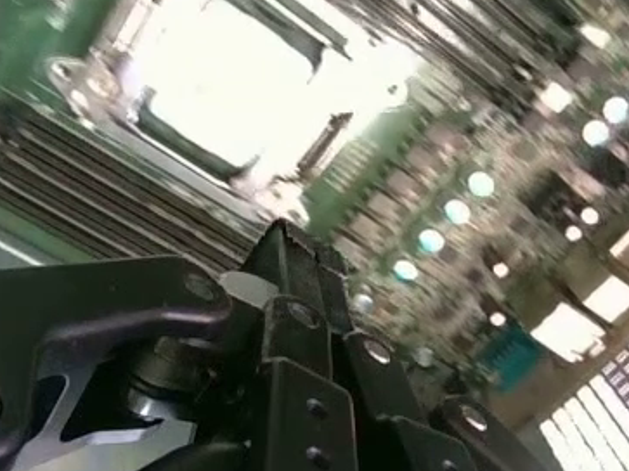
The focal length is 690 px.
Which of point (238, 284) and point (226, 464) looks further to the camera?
point (238, 284)

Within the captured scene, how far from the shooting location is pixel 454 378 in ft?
0.97

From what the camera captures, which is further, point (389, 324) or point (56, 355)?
point (389, 324)

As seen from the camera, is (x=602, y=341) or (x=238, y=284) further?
(x=602, y=341)

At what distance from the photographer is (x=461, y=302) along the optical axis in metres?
0.28

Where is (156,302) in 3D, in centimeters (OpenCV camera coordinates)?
(-2.4, 1.0, 10.3)

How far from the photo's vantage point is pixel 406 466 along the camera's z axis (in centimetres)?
9.4

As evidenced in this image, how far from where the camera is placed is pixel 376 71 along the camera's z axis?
238 millimetres

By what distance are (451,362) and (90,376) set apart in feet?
0.73

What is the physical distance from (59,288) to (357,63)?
163 mm

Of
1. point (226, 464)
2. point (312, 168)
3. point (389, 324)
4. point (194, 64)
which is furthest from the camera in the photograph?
point (389, 324)

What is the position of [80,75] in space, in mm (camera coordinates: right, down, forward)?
(-77, -53, 226)

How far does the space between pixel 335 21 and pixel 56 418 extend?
172mm

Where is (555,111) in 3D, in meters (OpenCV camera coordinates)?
(0.077, -0.039, 0.233)

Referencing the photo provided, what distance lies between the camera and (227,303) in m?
0.12

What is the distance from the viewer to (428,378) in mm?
299

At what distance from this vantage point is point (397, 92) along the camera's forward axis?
0.795ft

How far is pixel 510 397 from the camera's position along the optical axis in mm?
286

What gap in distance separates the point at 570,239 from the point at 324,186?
0.10 metres

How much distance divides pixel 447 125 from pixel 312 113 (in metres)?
0.05

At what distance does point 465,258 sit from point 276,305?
0.541 ft

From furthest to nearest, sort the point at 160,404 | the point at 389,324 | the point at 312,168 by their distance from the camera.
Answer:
the point at 389,324 → the point at 312,168 → the point at 160,404

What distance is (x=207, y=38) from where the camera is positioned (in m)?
0.22
